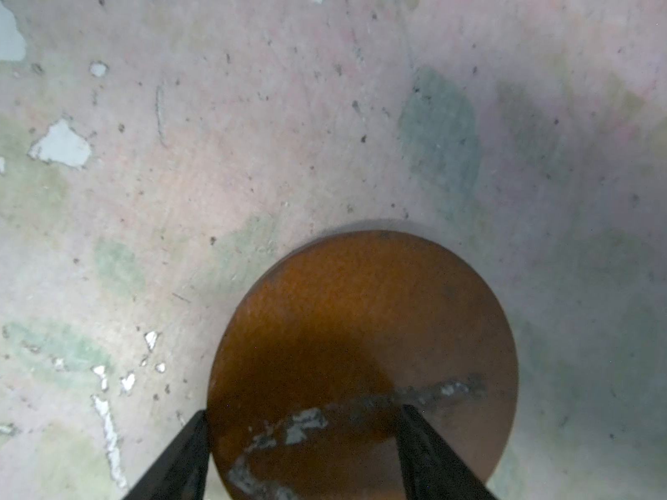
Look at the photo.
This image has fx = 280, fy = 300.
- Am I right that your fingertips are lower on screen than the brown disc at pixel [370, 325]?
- Yes.
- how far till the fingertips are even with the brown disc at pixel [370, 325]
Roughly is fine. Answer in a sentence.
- The fingertips would draw even with the brown disc at pixel [370, 325] after a forward move of 1 cm.
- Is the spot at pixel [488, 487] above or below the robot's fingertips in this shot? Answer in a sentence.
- The spot at pixel [488, 487] appears below the robot's fingertips in the shot.
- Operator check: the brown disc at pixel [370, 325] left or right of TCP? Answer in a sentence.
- With the gripper as reference, the brown disc at pixel [370, 325] sits to the right.
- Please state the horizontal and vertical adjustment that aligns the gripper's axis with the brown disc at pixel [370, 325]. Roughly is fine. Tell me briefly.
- You'd move 2 cm to the right and 3 cm up.
